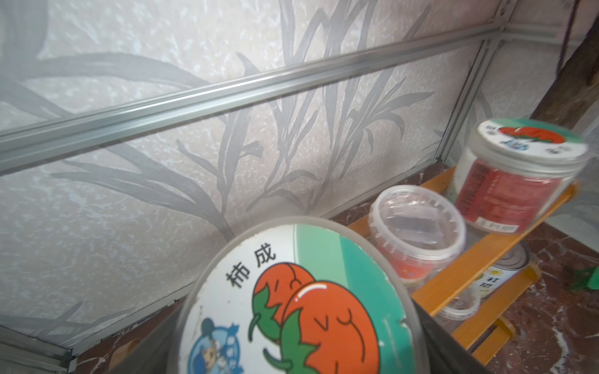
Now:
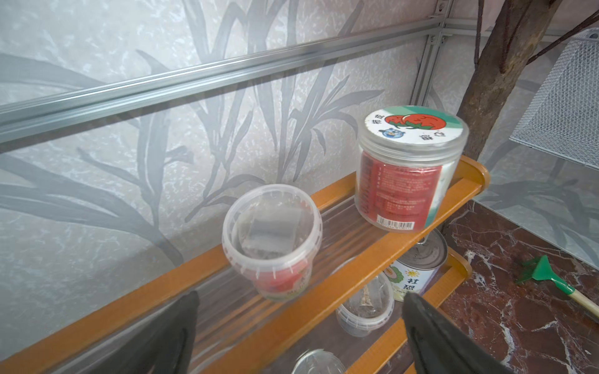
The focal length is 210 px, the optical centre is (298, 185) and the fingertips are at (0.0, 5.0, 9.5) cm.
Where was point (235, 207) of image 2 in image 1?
[373, 204]
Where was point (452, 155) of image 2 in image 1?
[577, 169]
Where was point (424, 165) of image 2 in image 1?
[547, 177]
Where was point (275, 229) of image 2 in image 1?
[415, 224]
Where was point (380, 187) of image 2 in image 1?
[492, 193]
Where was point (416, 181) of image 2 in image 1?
[535, 189]
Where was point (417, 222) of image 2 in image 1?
[521, 225]
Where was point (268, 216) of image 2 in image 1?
[406, 213]
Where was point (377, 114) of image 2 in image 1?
[488, 125]
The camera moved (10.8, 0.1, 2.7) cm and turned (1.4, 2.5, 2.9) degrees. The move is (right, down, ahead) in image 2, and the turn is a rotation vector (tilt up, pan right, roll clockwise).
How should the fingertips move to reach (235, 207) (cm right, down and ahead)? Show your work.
Match in image 1: (373, 204)
Lens distortion: small
With the camera's turn undone = (373, 204) rotated by (-1.4, -2.5, -2.9) degrees = (364, 205)
Shift in x = 364 - 235 = 129 px
Pixels from centre = 364 - 298 = 66 px
Depth = (focal length * move right - pixels from centre * move ahead) / shift = (210 * 10.8 - 66 * 2.7) / 129 = (2268 - 178.2) / 129 = 2089.8 / 129 = 16.2 cm
Right of the camera = (x - centre x) * depth / focal length = (235 - 298) * 16.2 / 210 = -4.9 cm
Down from the camera = (y - centre y) * depth / focal length = (207 - 185) * 16.2 / 210 = 1.7 cm
Offset = (right, down, depth) - fingertips = (-4.9, 1.7, 16.2) - (0.0, 5.0, 9.5) = (-4.9, -3.3, 6.7) cm
Would the fingertips close on that exact spot? no
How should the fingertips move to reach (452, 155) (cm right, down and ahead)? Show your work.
Match in image 1: (577, 169)
Lens distortion: small
With the camera's turn undone = (577, 169) rotated by (-1.4, -2.5, -2.9) degrees = (552, 162)
Shift in x = 552 - 452 = 100 px
Pixels from centre = 552 - 298 = 254 px
Depth = (focal length * move right - pixels from centre * move ahead) / shift = (210 * 10.8 - 254 * 2.7) / 100 = (2268 - 685.8) / 100 = 1582.2 / 100 = 15.8 cm
Right of the camera: about 11.6 cm
Down from the camera: about -2.1 cm
Offset = (right, down, depth) - fingertips = (11.6, -2.1, 15.8) - (0.0, 5.0, 9.5) = (11.6, -7.1, 6.3) cm
Would the fingertips close on that exact spot? no
